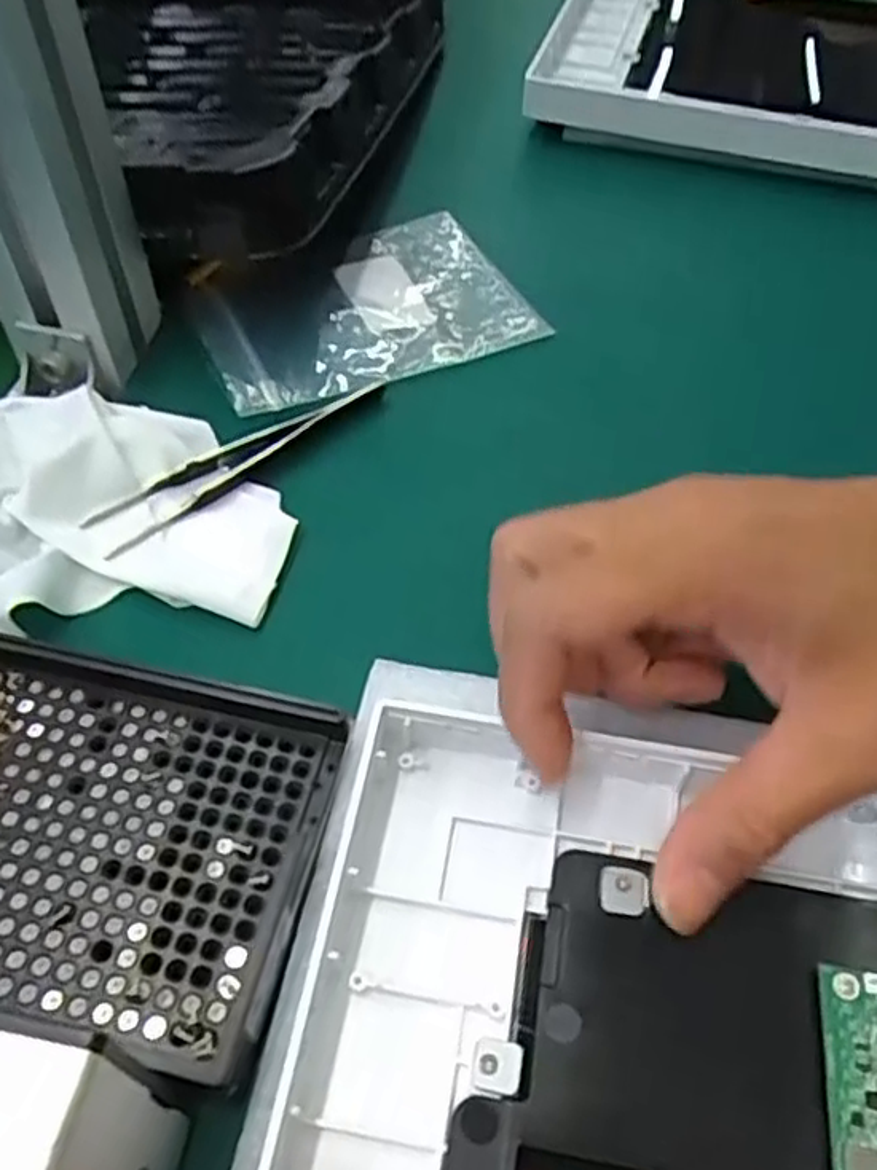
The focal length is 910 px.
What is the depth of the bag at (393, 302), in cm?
36.7
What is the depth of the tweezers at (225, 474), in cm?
31.1
